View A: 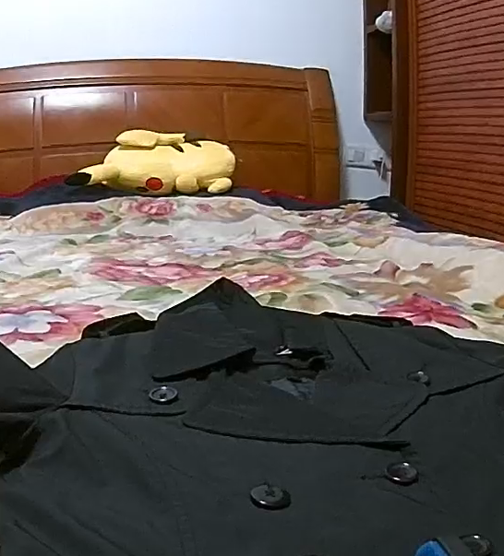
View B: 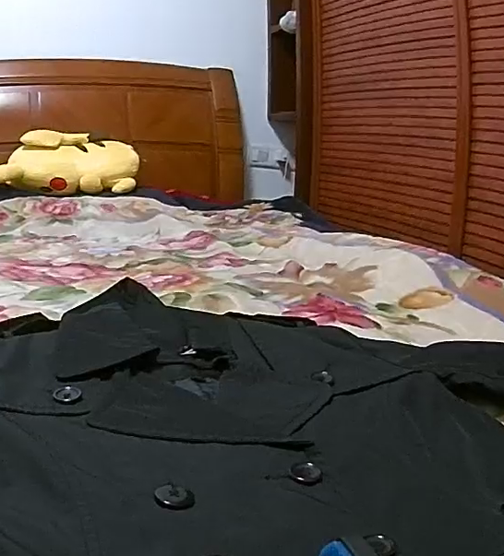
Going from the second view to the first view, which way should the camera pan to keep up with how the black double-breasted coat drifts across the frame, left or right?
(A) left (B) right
(B) right
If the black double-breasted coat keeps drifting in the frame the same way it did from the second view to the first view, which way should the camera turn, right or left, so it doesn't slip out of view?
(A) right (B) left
(A) right
